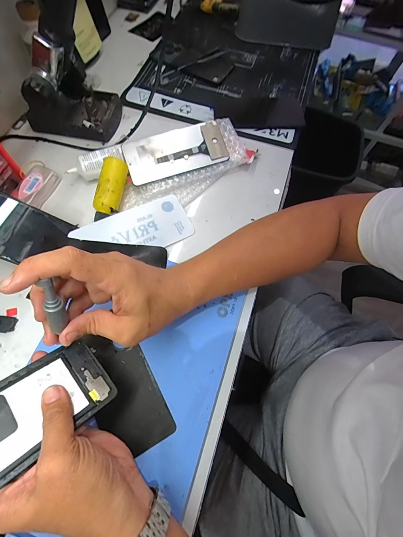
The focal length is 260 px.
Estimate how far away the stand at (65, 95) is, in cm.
42.4
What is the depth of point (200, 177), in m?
0.41
